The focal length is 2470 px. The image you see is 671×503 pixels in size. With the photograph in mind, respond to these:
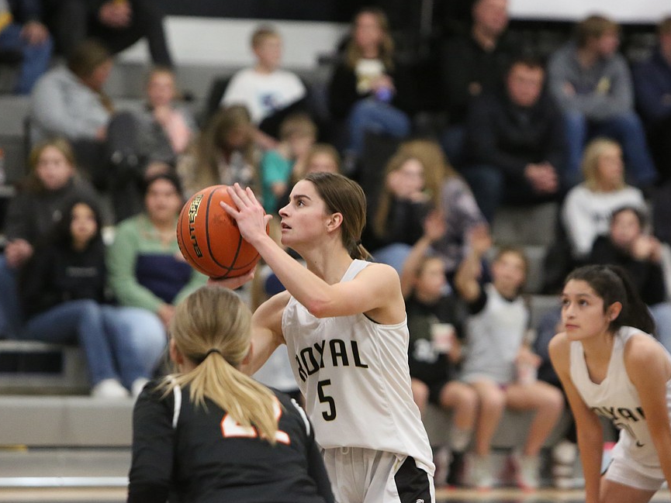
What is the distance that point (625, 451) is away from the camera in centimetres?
936

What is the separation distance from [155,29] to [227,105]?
2.31 metres

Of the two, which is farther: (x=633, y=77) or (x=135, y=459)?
(x=633, y=77)

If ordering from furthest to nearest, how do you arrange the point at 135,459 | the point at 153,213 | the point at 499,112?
the point at 499,112 → the point at 153,213 → the point at 135,459

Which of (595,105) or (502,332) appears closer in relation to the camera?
(502,332)

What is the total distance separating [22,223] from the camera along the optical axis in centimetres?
1512

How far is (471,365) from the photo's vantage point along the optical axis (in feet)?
50.5

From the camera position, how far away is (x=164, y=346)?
1467 cm

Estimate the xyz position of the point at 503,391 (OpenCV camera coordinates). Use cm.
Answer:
(104, 87, 1533)

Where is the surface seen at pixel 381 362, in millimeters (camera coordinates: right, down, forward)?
(137, 331, 7381)

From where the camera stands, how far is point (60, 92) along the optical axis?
1685cm

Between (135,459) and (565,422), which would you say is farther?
(565,422)

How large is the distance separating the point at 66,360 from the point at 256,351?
764 cm

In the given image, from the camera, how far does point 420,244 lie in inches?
587

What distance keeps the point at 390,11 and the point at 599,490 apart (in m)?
13.0

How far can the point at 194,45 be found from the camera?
71.2ft

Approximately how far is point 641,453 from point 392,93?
960 cm

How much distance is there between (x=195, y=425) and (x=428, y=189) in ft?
34.5

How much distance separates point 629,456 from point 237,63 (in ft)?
41.2

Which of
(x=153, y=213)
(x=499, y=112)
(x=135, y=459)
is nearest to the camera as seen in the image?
(x=135, y=459)

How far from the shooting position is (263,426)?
586cm

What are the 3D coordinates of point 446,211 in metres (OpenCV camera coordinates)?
(0.73, -0.26, 16.36)

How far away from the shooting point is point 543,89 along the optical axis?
18.4 metres
